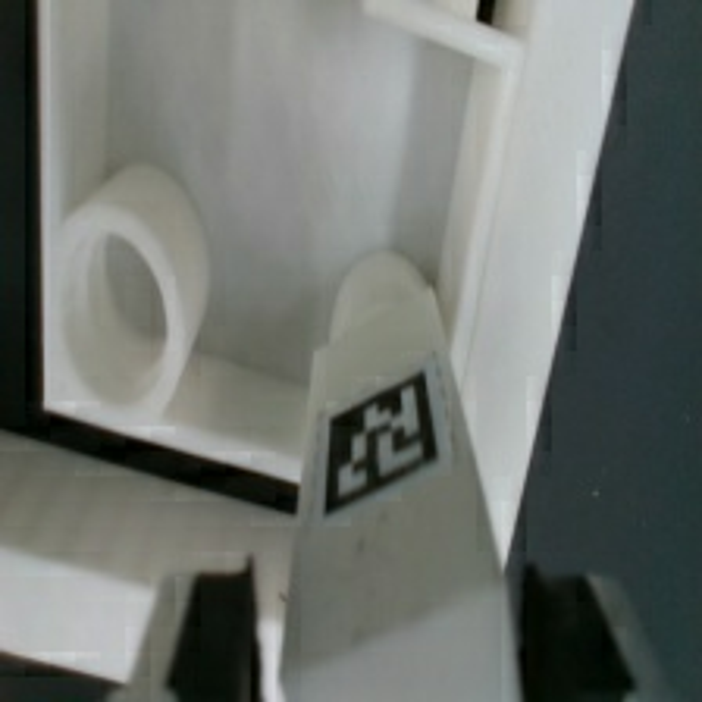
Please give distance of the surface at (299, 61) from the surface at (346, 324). 4.2 centimeters
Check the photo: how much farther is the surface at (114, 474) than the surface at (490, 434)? 3.0 centimeters
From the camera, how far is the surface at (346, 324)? 13.4 centimeters
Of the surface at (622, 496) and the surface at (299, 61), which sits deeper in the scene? the surface at (622, 496)
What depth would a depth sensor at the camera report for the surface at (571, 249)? 11.7 centimeters
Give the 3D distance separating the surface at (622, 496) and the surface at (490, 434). 7.0 centimeters
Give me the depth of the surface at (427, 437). 8.6 centimeters
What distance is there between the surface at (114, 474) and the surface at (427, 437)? 11.5 centimeters
